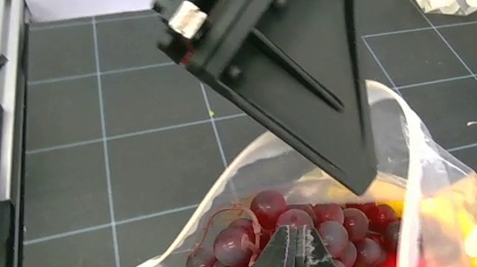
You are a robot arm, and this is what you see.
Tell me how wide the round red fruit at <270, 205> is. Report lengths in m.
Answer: 0.014 m
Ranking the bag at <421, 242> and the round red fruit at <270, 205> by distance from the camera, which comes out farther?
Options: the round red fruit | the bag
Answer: the round red fruit
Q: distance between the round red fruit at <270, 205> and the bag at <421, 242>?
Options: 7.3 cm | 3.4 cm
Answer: 7.3 cm
